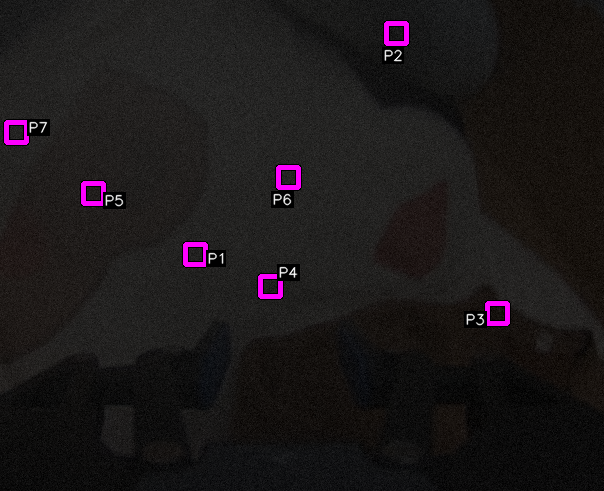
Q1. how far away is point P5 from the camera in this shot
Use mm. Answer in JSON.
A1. {"value_mm": 161}

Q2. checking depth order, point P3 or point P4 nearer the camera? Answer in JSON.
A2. {"value": "point P4"}

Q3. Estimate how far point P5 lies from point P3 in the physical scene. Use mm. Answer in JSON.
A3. {"value_mm": 291}

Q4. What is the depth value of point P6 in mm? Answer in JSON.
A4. {"value_mm": 190}

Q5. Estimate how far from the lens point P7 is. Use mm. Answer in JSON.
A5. {"value_mm": 144}

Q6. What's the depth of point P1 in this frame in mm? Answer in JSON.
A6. {"value_mm": 178}

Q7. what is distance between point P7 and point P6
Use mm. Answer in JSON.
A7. {"value_mm": 131}

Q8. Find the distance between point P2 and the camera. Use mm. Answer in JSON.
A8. {"value_mm": 195}

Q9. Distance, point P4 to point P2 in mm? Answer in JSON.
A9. {"value_mm": 150}

